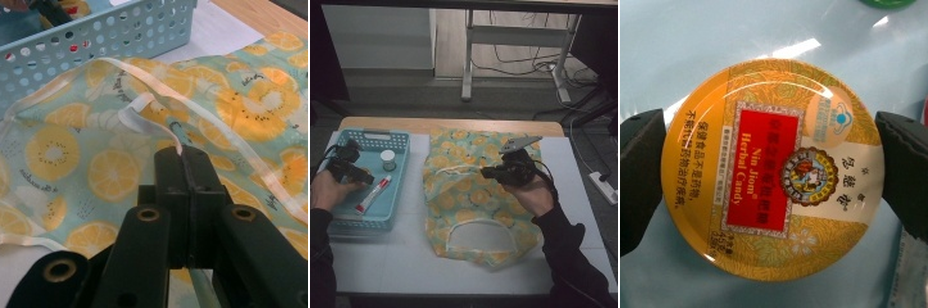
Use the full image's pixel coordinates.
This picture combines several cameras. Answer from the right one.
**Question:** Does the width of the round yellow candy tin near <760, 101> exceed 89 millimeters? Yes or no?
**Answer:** No

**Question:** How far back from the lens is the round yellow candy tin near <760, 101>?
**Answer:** Approximately 7.9 centimeters.

